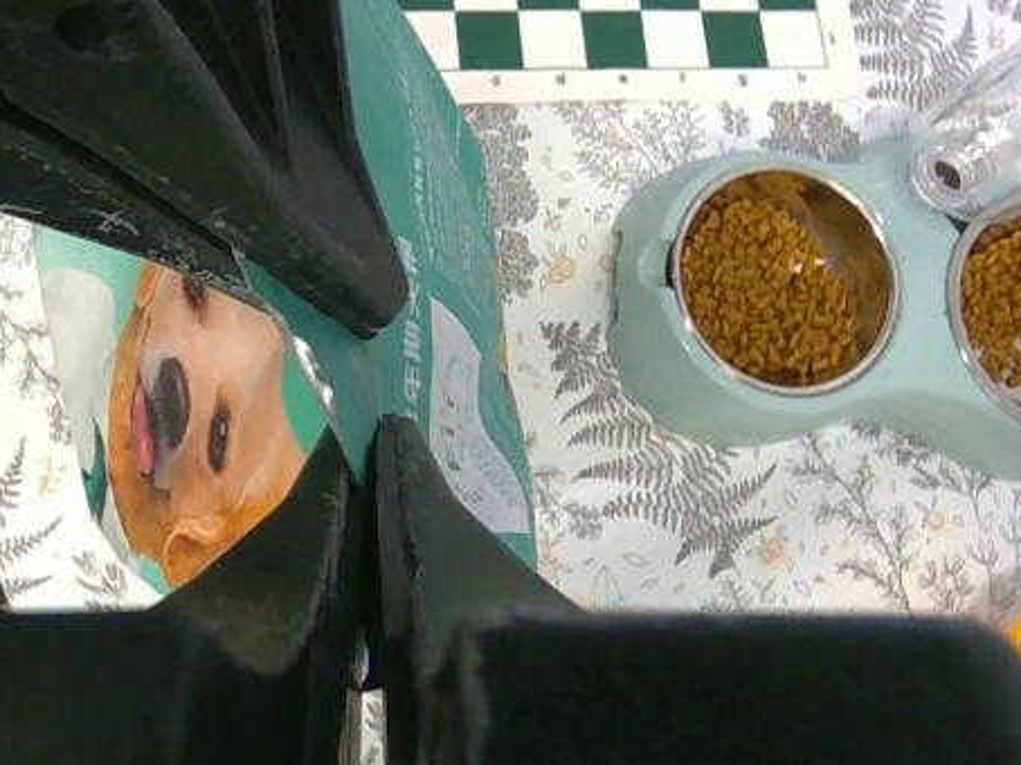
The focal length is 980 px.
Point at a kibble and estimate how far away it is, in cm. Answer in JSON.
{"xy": [765, 293], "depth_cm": 50.7}
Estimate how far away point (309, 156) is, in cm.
13.7
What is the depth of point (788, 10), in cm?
58.0
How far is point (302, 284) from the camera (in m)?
0.139
